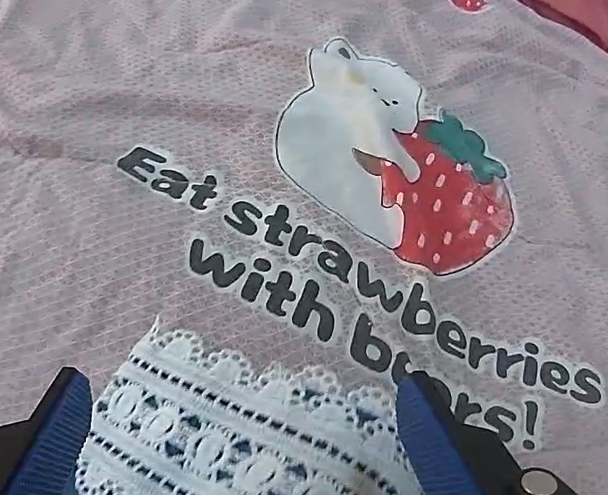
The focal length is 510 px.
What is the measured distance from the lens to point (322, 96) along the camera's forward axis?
11.40 inches

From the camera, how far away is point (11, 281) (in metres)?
0.20

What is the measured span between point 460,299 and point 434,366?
0.128 ft

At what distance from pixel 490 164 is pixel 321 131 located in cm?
10.5

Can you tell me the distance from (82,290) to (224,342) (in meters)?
0.07

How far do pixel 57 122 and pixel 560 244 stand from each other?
28.9cm

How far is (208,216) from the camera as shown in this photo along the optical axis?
0.23 meters

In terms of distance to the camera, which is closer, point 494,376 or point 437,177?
point 494,376

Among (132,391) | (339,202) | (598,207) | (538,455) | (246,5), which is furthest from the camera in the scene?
(246,5)

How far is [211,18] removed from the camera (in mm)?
319

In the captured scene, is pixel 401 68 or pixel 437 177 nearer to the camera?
pixel 437 177

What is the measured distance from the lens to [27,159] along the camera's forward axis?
0.23 metres

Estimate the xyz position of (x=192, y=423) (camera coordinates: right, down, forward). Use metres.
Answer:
(-0.035, 0.056, 0.153)

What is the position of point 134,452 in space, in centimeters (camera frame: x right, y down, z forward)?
(-5.3, 6.6, 14.8)

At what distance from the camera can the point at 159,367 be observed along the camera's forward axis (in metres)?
0.17

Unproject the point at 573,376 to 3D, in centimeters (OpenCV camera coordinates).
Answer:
(13.3, 6.2, 22.0)

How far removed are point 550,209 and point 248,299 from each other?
0.628ft

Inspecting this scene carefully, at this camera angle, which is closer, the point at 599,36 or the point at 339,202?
the point at 339,202

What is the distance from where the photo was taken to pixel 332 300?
0.723 ft

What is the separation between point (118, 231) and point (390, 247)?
4.99 inches

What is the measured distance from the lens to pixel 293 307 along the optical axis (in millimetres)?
215

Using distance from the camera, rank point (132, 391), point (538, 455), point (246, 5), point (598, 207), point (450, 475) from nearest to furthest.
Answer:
point (450, 475), point (132, 391), point (538, 455), point (598, 207), point (246, 5)

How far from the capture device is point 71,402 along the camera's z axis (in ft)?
0.32
